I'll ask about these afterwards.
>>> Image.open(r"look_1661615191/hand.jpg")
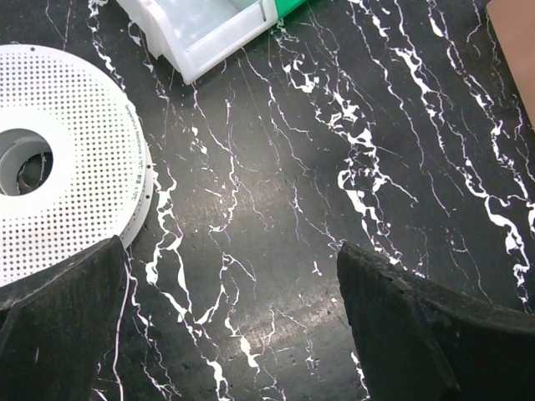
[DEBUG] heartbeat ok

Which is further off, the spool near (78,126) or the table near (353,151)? the table
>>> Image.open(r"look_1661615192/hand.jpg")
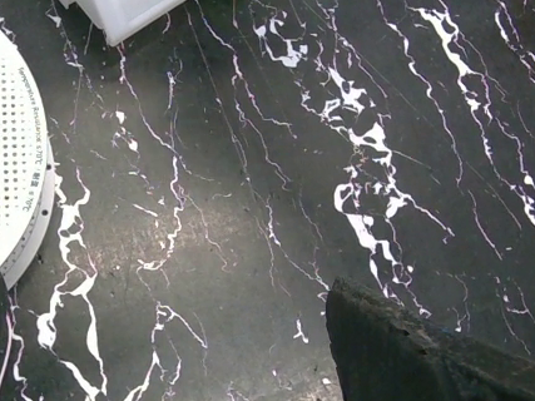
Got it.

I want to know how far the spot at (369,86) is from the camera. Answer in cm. 42.0 cm
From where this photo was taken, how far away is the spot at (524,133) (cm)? 45.2 cm
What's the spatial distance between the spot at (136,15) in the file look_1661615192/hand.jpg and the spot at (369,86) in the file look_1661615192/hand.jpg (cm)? 17.9 cm
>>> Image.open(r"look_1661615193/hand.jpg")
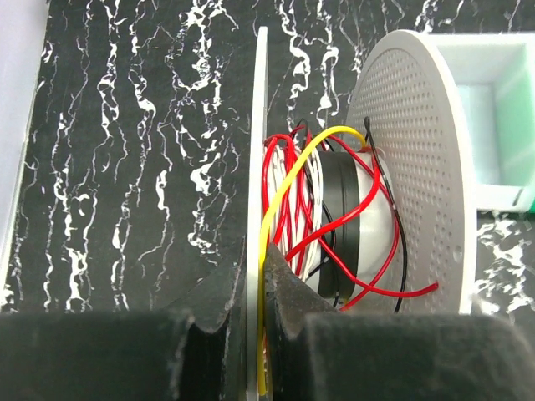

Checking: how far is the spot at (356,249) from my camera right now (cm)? 16.0 cm
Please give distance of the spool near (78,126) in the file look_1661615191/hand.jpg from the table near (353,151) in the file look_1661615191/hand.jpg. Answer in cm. 27.1 cm
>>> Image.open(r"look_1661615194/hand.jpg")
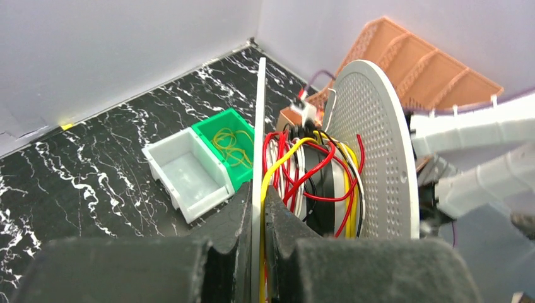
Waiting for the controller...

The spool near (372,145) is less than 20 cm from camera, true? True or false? true
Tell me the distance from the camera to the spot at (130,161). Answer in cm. 64.5 cm
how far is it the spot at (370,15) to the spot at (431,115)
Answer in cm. 42.6 cm
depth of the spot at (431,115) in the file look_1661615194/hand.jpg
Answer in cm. 43.9 cm
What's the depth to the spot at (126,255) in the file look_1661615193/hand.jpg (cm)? 44.3 cm
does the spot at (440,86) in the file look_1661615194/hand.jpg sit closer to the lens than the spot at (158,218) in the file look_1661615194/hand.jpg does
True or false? false
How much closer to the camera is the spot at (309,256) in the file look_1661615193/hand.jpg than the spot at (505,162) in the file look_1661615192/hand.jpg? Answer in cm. 28.3 cm
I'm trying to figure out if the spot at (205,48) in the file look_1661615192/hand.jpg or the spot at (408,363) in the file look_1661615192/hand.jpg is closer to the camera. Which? the spot at (408,363) in the file look_1661615192/hand.jpg
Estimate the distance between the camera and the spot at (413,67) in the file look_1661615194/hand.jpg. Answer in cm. 69.9 cm
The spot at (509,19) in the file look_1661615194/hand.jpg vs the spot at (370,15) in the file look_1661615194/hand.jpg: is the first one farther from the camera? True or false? false
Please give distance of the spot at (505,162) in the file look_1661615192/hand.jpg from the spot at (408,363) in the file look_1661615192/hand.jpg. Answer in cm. 37.2 cm
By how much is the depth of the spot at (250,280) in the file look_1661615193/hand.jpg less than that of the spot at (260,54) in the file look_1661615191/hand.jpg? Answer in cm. 29.0 cm
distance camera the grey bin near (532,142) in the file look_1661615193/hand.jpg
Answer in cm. 35.9 cm
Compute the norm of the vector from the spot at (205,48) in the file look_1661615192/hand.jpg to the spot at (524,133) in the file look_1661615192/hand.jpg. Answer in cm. 25.1 cm
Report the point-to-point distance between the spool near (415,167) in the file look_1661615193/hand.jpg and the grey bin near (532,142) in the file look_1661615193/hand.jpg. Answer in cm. 30.3 cm
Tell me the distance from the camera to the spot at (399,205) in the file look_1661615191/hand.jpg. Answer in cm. 39.6 cm
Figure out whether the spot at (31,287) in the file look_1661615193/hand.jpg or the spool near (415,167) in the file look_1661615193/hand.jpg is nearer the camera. the spool near (415,167) in the file look_1661615193/hand.jpg
